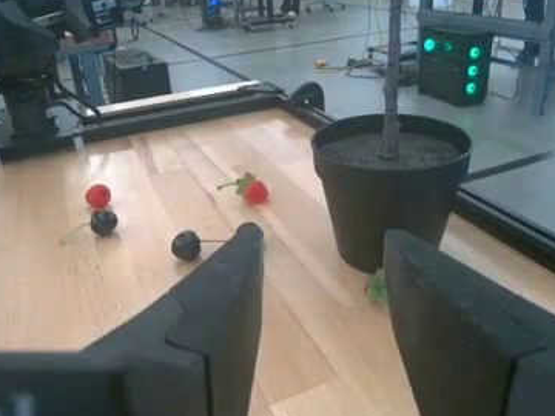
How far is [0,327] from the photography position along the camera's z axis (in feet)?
1.222

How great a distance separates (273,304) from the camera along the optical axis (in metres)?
0.376

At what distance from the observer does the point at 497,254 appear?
412mm

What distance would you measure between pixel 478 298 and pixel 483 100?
3.075 meters

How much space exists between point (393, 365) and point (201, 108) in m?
0.565

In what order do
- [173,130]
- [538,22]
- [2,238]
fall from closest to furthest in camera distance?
[2,238], [173,130], [538,22]

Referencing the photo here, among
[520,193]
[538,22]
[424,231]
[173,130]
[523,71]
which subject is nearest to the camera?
[424,231]

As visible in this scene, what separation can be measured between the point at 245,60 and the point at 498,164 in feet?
6.991

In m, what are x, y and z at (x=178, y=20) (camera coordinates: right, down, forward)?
(-0.956, -1.802, 4.714)

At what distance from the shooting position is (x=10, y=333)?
365 millimetres

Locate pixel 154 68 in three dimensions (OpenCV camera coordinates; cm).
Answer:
(-55.8, -63.6, 224.5)

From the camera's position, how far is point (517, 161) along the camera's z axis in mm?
2166

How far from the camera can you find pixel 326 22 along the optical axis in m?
4.499

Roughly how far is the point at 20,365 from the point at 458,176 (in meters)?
0.351

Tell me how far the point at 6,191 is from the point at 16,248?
15.0 centimetres

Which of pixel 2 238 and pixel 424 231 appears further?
pixel 2 238

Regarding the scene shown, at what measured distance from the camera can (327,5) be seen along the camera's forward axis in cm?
475.2

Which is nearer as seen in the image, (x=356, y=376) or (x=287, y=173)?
(x=356, y=376)

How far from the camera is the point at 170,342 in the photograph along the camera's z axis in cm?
6.2

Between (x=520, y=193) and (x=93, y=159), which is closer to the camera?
(x=93, y=159)

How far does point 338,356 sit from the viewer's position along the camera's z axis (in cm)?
32.6

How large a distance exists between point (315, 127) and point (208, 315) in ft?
2.158

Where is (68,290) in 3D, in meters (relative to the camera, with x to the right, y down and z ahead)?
(-0.170, 0.067, 0.408)
